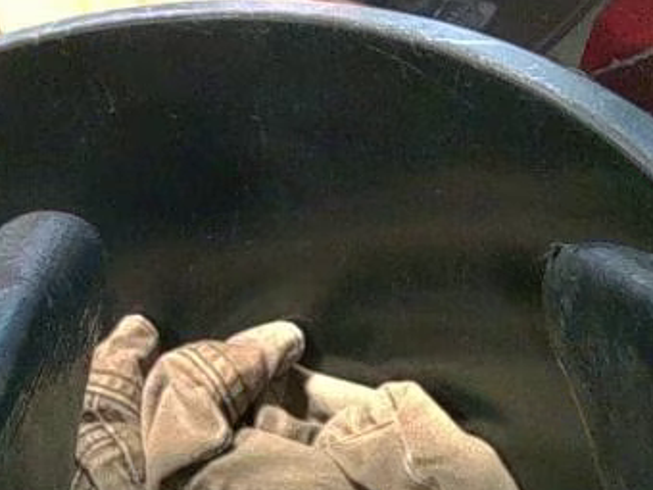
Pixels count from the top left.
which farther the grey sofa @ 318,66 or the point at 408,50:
no grey sofa visible
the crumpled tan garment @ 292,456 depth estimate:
0.246 m
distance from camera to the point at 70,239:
0.091 m
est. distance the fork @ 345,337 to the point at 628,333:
not found
